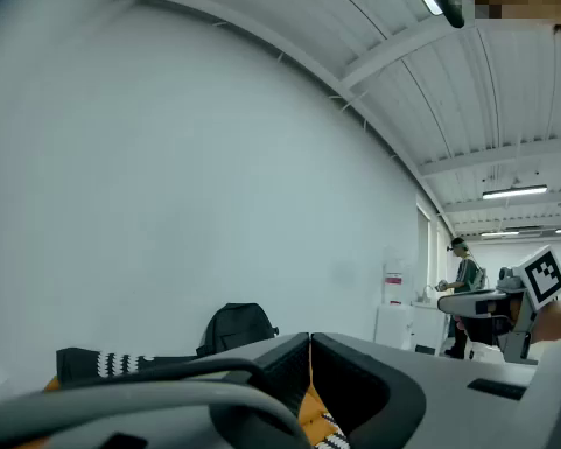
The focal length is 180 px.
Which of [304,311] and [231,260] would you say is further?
[304,311]

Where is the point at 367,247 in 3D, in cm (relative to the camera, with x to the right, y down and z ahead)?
(78.3, 19.9, 144.6)

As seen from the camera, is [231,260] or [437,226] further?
[437,226]

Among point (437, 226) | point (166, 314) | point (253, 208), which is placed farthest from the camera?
point (437, 226)

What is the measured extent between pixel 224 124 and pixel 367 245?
4.668ft

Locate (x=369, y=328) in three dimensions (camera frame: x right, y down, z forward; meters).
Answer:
(0.808, 0.959, 1.323)

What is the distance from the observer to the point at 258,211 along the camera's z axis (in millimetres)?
954

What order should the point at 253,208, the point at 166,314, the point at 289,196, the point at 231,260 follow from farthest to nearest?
the point at 289,196 > the point at 253,208 > the point at 231,260 > the point at 166,314

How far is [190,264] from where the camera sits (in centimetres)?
73.6

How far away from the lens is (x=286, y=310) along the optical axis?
36.71 inches

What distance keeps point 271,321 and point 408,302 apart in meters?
1.366

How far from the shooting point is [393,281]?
138.3cm

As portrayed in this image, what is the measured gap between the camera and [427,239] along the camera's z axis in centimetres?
319.2

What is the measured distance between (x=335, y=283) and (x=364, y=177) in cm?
106.5

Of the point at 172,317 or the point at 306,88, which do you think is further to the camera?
the point at 306,88

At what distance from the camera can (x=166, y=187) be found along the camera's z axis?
28.84 inches

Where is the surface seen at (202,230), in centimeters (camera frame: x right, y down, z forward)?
(-35.7, 2.1, 79.0)

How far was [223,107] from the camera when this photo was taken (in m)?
0.929

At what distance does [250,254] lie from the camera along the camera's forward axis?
34.97 inches

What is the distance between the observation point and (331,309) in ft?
3.661

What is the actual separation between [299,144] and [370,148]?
1056 millimetres

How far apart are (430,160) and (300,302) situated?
282.8 cm

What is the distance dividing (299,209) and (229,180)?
448 millimetres
